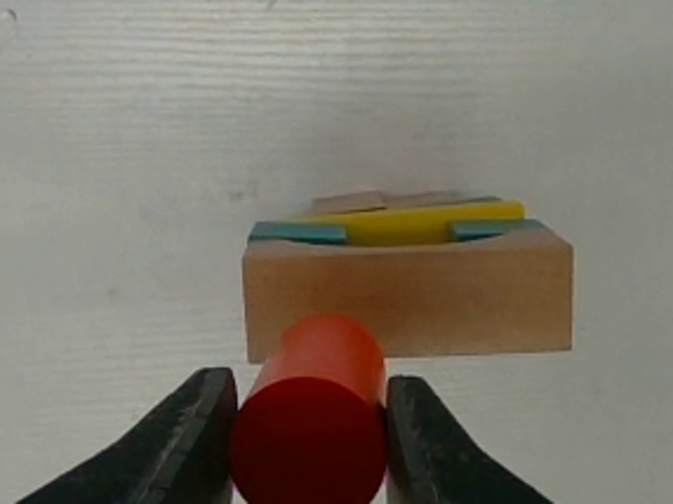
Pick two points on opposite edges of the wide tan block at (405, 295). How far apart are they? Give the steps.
Real span ≈ 7.3 cm
Edge pixels: (246, 304), (571, 287)
Span in pixels = √((571 − 246)² + (304 − 287)²) = 325 px
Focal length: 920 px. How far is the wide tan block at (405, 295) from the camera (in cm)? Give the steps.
Depth = focal length × real span / span in pixels = 920 × 7.3 / 325 = 20.7 cm
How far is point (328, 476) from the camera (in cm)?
13.8
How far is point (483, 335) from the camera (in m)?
0.208
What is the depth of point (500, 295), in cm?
20.6
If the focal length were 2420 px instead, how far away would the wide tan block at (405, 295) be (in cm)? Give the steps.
Depth = focal length × real span / span in pixels = 2420 × 7.3 / 325 = 54.4 cm
